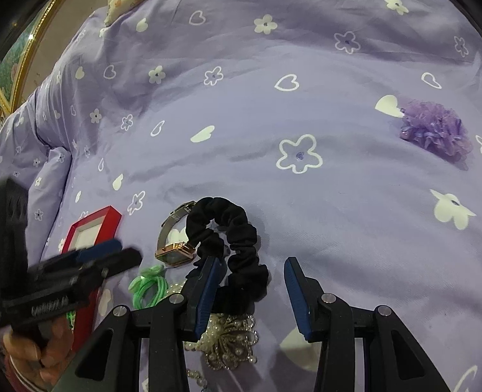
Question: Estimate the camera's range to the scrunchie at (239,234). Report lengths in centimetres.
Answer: 14 centimetres

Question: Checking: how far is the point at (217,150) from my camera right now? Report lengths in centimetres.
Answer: 23 centimetres

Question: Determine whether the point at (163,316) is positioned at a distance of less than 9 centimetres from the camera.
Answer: yep

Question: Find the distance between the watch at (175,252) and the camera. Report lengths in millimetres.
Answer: 159 millimetres

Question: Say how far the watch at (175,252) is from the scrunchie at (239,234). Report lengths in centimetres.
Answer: 6 centimetres

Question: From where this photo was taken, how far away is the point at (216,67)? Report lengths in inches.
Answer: 12 inches

